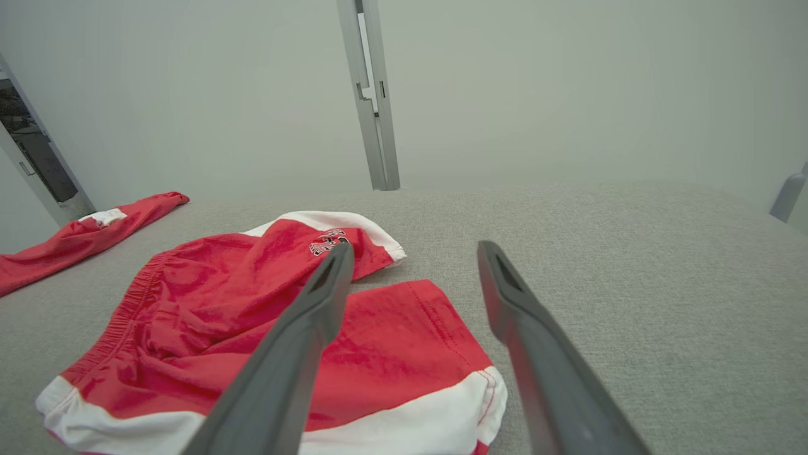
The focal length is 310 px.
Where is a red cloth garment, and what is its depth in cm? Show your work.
Location: (91, 234)
Edge pixels: (81, 219), (96, 253)
Size in the image = sqrt((96 - 81)^2 + (253 - 219)^2) = 37 px
Real size: about 5.1 cm
Distance = focal length * real size / size in the image = 310 * 5.1 / 37 = 42.7 cm
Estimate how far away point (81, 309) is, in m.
0.32
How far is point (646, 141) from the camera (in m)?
0.68
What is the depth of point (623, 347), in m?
0.22
